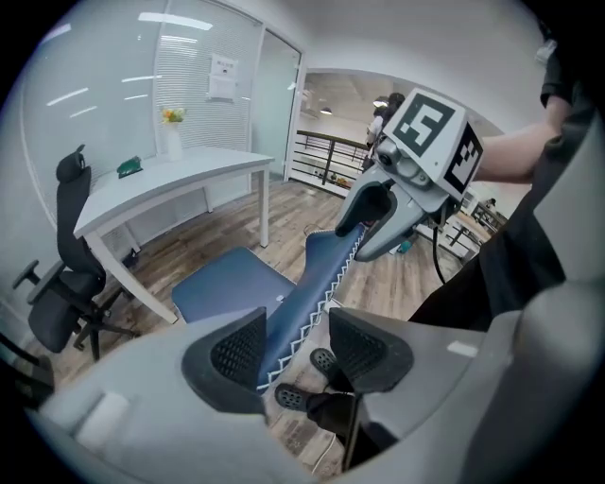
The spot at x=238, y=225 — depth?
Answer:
approx. 1.45 m
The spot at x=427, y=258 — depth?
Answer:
approx. 1.53 m
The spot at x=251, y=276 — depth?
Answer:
approx. 0.56 m
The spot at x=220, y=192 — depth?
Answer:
approx. 1.63 m
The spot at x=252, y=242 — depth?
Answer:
approx. 1.29 m
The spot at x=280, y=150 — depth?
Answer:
approx. 2.30 m
